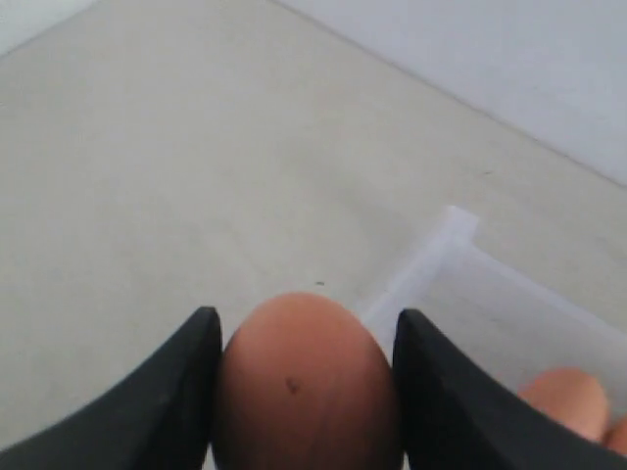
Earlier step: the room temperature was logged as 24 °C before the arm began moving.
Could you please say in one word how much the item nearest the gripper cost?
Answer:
Unknown
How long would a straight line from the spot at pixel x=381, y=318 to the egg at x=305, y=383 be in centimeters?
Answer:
From the spot at pixel x=381, y=318 to the egg at x=305, y=383 it is 24.4 centimetres.
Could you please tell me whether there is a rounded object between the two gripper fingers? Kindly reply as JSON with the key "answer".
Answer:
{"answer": "yes"}
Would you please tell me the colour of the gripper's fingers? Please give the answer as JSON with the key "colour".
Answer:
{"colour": "black"}
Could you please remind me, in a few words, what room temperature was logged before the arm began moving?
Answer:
It was 24 °C.
